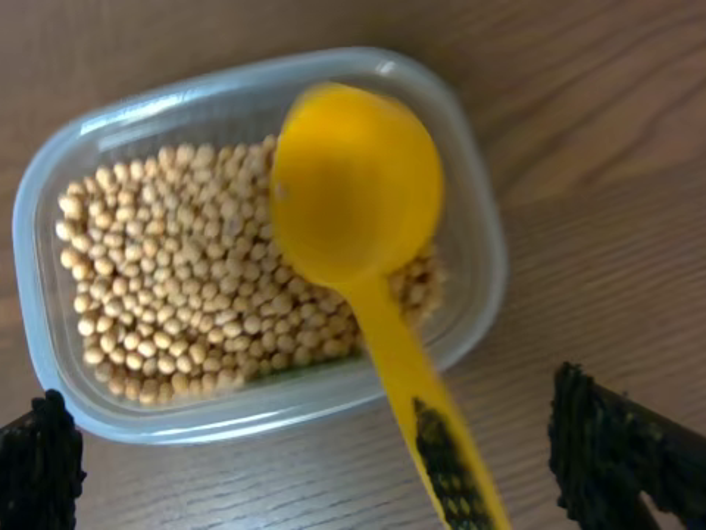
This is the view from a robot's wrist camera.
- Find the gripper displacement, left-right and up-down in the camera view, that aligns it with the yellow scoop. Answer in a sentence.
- The move is 0.8 in to the right and 1.3 in up.
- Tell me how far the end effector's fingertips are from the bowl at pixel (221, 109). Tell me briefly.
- 4.8 in.
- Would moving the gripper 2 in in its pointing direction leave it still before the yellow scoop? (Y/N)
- Y.
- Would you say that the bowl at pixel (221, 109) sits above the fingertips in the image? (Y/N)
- Y.
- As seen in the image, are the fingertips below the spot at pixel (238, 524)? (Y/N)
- N.
